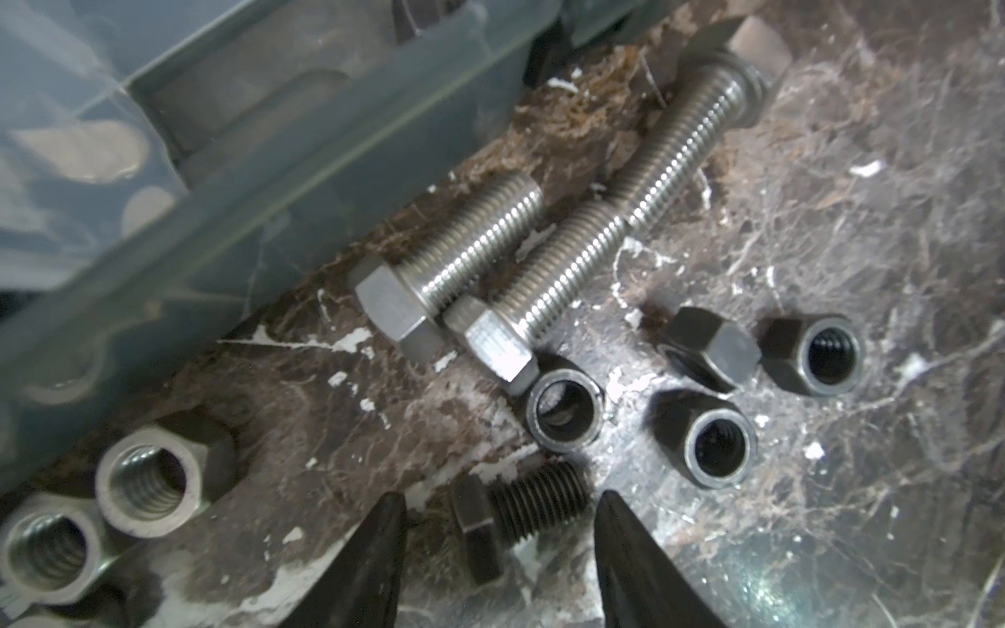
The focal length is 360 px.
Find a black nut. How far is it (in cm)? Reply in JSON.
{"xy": [814, 349], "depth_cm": 10.2}
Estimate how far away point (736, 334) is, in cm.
8.5
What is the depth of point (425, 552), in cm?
10.0
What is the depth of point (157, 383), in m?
0.09
